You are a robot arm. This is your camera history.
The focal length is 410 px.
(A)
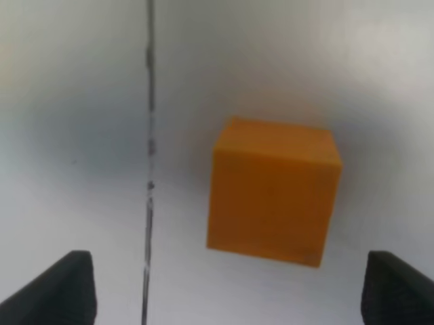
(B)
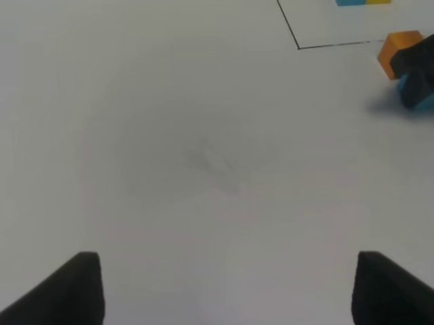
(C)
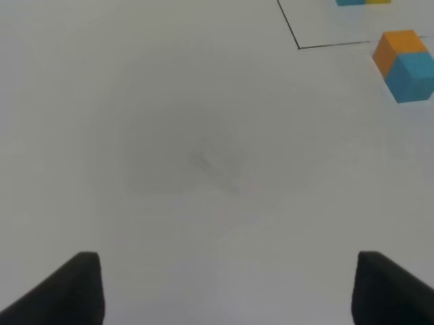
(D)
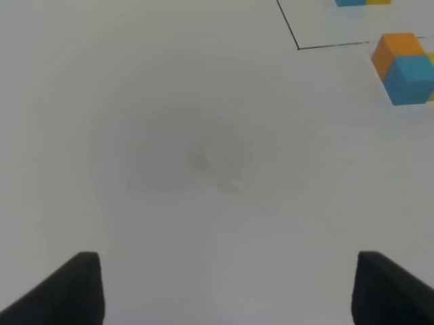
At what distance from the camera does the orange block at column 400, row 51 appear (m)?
0.486 m
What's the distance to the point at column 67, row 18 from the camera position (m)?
0.548 m
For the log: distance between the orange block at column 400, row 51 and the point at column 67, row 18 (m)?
0.419 m
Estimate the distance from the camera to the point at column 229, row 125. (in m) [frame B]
0.457 m
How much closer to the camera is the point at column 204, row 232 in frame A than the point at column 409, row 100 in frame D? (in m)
0.260 m
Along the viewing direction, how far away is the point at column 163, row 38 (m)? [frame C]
0.534 m
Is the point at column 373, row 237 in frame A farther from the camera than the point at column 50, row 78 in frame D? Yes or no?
no
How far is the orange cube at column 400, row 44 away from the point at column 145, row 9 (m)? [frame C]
0.329 m
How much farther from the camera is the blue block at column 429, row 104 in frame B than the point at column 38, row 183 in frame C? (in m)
0.064 m
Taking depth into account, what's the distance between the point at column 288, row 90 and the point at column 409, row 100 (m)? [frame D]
0.139 m
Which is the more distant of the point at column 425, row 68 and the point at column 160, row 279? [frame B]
the point at column 425, row 68
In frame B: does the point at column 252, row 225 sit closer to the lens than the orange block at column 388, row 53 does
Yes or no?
yes
